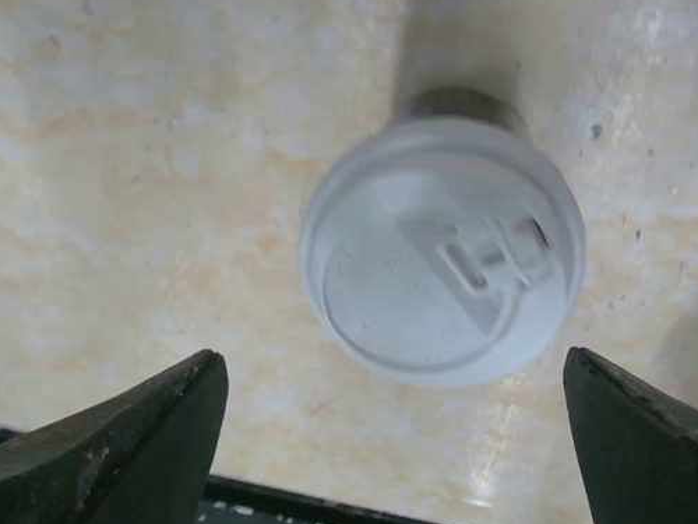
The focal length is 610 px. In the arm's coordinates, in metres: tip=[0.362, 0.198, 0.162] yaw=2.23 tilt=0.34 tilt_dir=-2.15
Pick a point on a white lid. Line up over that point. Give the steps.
White lid: at (441, 238)
Spot straight below the gripper: (410, 281)
Gap right in the image ≈ 0.009 m
Gap up in the image ≈ 0.015 m
Image right, in the arm's axes = (cos(yaw), sin(yaw)) = (cos(2.23), sin(2.23)) = (-0.612, 0.790)
Image up, in the arm's axes = (-sin(yaw), cos(yaw)) = (-0.790, -0.612)
Move = gap right × image right + gap up × image up = 0.009 × (-0.612, 0.790) + 0.015 × (-0.790, -0.612) = (-0.017, -0.002) m
Goal = tip + move = (0.362, 0.198) + (-0.017, -0.002) = (0.345, 0.196) m
Length of the move = √((-0.017)² + (-0.002)²) = 0.017 m
Lined up to begin with (within 0.02 m)? 0.017 < 0.02, so yes
